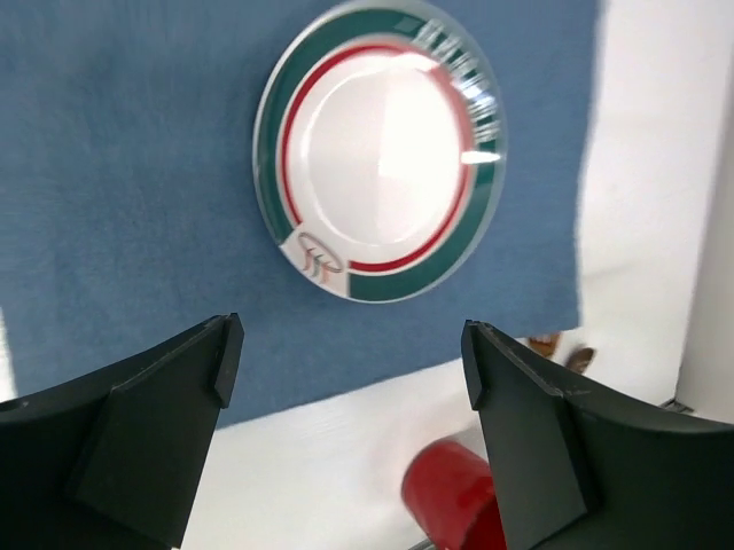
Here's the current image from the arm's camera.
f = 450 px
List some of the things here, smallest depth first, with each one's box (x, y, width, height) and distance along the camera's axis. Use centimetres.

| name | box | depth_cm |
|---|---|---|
| blue cloth placemat | [0, 0, 598, 424] | 24.7 |
| white plate with green rim | [253, 0, 253, 302] | 31.5 |
| red cup | [401, 440, 106, 110] | 38.4 |

